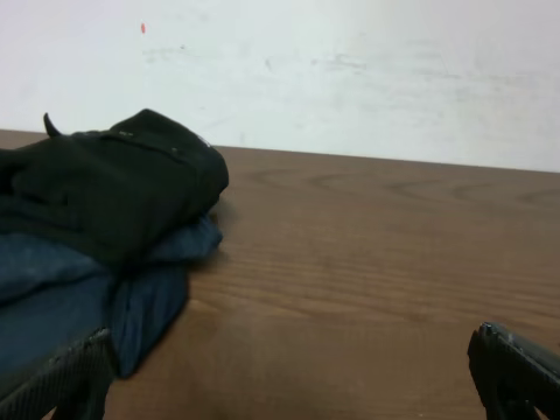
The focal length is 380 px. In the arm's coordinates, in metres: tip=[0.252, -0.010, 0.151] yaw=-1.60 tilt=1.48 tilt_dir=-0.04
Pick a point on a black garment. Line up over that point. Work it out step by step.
Black garment: pixel (96, 190)
Spot straight below the gripper: below the image
Offset right in the image ≈ -0.130 m
Offset up in the image ≈ 0.164 m
Image right, in the arm's axes = (cos(yaw), sin(yaw)) = (cos(-1.60), sin(-1.60)) = (-0.029, -1.000)
Image up, in the arm's axes = (-sin(yaw), cos(yaw)) = (1.000, -0.029)
Move = offset right · image right + offset up · image up = -0.130 · (-0.029, -1.000) + 0.164 · (1.000, -0.029) = (0.168, 0.125) m
Goal = tip + move = (0.252, -0.010) + (0.168, 0.125) = (0.420, 0.115) m
Length of the move = √(0.168² + 0.125²) = 0.209 m
Lined up to begin with (within 0.02 m)? 0.209 ≥ 0.02, so no
